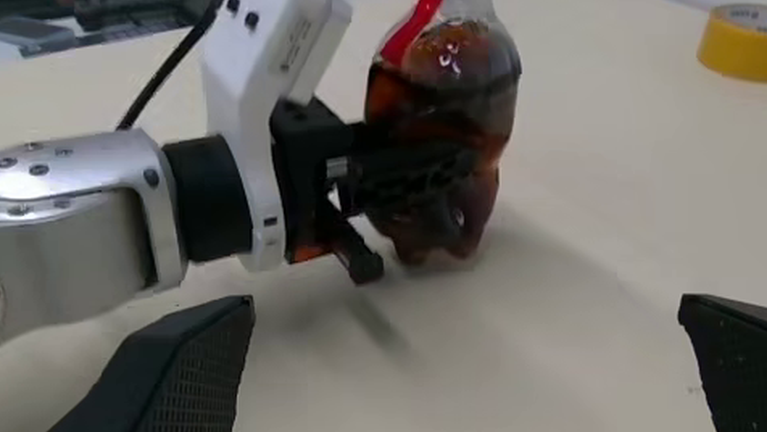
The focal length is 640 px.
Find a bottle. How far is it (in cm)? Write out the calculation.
Position in the image: (445, 73)
Opposite edges: (367, 84), (514, 105)
Apparent size = sqrt((514 - 367)^2 + (105 - 84)^2) = 148 px
True size ≈ 6.4 cm
Depth = focal length * true size / apparent size = 640 * 6.4 / 148 = 27.7 cm
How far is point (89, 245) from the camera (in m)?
0.200
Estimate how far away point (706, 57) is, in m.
0.517
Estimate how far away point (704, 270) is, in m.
0.313
